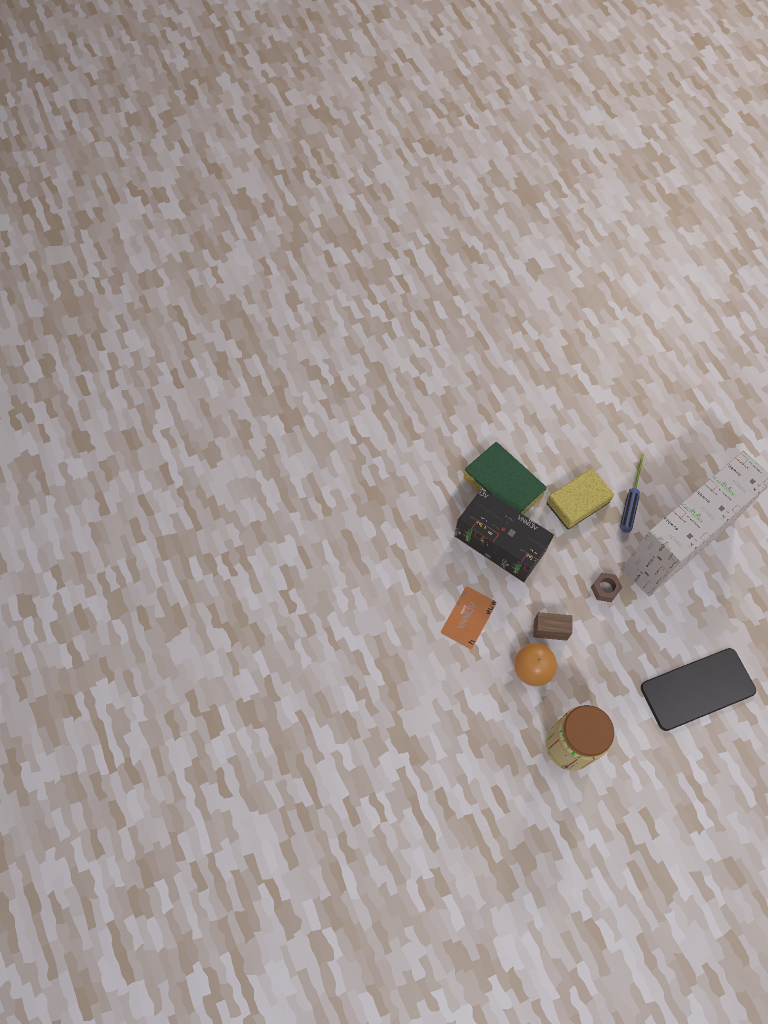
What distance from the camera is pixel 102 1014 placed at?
1168 millimetres

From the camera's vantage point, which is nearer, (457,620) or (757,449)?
(457,620)

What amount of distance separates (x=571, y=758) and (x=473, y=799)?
0.16 m

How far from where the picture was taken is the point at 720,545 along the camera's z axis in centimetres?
143.0

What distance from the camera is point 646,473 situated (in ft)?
4.85

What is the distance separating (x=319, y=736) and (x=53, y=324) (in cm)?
85.8

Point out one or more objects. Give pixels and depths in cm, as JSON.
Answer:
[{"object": "phone", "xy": [698, 689], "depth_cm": 133.2}, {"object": "sponge", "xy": [580, 498], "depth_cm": 142.5}]

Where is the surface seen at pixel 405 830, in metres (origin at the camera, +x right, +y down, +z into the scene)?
(0.030, 0.443, 1.259)

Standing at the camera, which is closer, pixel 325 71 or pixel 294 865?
pixel 294 865

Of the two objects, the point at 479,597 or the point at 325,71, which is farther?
the point at 325,71

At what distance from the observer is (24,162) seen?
68.09 inches

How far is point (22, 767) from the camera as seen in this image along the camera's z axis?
50.75 inches

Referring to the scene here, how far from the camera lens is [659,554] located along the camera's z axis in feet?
4.22

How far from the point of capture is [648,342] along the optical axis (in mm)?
1579

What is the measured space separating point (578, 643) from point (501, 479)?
0.919 feet

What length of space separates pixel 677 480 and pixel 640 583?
0.20 m

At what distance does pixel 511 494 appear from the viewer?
1.42 metres

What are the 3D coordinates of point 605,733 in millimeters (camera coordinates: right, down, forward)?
(290, 290, 1185)
